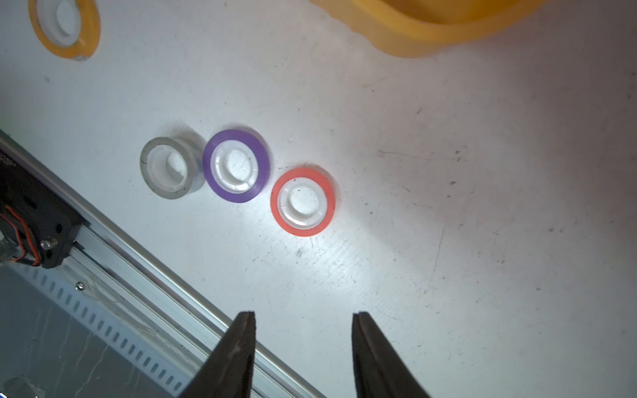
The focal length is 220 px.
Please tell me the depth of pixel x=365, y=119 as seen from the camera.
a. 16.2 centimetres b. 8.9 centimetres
a. 16.2 centimetres

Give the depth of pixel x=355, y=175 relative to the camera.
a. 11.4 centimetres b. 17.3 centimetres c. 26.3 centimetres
b. 17.3 centimetres

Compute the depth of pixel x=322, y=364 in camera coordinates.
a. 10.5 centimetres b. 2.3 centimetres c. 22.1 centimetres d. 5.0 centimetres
c. 22.1 centimetres

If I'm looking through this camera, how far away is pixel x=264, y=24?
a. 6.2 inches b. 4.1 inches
a. 6.2 inches

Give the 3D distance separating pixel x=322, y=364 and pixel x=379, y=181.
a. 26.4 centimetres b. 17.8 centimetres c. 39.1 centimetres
b. 17.8 centimetres

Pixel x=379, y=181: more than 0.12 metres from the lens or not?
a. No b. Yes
b. Yes

